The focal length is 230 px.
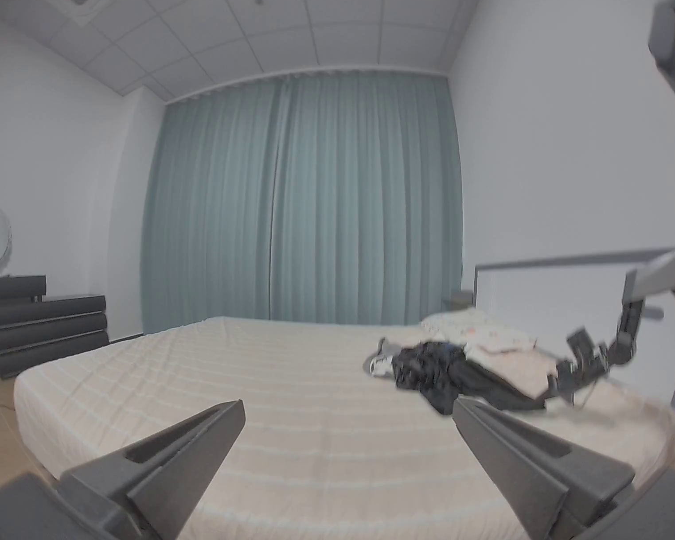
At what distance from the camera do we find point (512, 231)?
1163 millimetres

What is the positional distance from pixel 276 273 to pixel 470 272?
5.406 ft

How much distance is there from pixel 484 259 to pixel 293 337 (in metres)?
1.409

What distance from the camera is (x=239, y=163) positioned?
208.0cm

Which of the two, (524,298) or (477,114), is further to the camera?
(477,114)

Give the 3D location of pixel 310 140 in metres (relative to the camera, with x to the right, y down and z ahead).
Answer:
(-0.254, -1.219, 2.027)

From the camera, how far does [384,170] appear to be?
1.962 m

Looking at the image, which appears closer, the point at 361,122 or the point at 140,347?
the point at 140,347

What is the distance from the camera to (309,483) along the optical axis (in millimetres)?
283

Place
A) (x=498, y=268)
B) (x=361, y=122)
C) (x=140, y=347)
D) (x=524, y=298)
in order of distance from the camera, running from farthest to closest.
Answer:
1. (x=361, y=122)
2. (x=498, y=268)
3. (x=524, y=298)
4. (x=140, y=347)

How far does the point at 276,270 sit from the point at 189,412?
1622 millimetres

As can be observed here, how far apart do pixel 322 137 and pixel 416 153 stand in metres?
0.880

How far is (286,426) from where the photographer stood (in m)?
0.441

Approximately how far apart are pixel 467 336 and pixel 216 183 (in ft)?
8.015

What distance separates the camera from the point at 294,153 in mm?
2035

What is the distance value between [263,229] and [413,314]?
60.21 inches

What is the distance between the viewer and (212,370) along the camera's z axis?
705 millimetres

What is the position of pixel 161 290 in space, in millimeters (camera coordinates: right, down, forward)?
(-1894, 187, 2126)

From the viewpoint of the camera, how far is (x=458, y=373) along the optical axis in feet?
2.069

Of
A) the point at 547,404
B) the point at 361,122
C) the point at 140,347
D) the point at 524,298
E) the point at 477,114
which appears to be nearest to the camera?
the point at 547,404

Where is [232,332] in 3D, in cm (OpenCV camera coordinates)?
(-62.6, 36.0, 127.3)

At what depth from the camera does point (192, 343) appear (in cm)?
97.3
